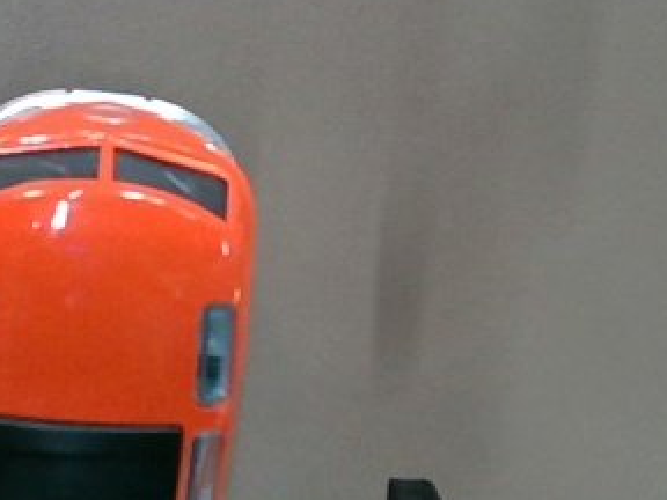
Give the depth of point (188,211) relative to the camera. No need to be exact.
5 in

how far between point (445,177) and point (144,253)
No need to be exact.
3 in

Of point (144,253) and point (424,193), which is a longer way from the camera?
point (424,193)

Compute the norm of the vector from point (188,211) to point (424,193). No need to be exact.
3 in

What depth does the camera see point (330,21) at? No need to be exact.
7 in

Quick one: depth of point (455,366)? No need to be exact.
7 in

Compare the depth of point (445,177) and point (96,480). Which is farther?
point (445,177)

